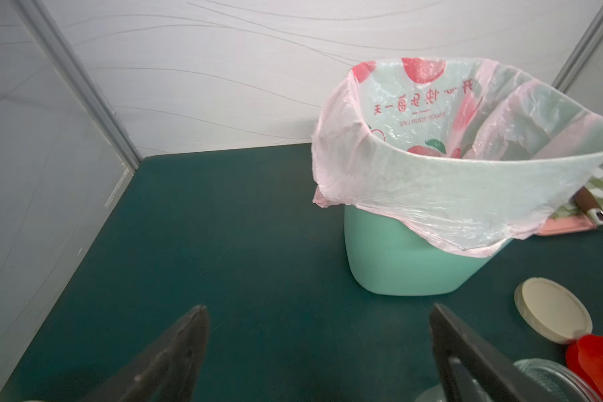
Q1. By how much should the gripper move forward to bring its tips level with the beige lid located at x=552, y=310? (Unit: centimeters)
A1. 14.9 cm.

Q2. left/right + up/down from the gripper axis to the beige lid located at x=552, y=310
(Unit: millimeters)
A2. 329 mm right, 190 mm down.

